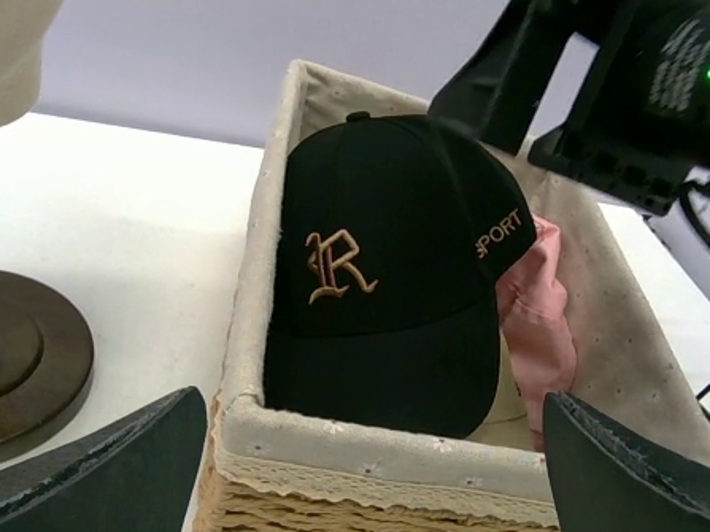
**Question:** How far ahead of the fingertips, along the approach axis, is the black cap? I need it in centimeters. Answer in JSON.
**Answer:** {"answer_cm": 19.0}

**Question:** Measure the sideways offset of the black cap from the jaws. I need it in centimeters. Answer in JSON. Positive means right.
**Answer:** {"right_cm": 0.7}

